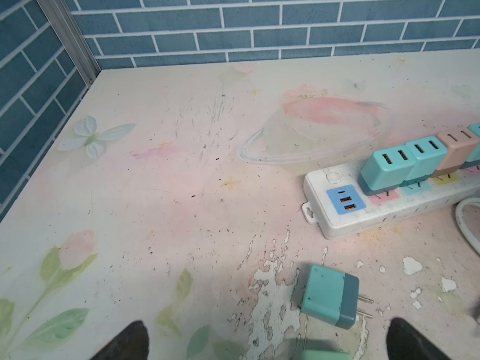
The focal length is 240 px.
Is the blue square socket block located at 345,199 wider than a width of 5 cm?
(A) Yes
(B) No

B

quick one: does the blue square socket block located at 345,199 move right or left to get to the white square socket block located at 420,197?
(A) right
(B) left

A

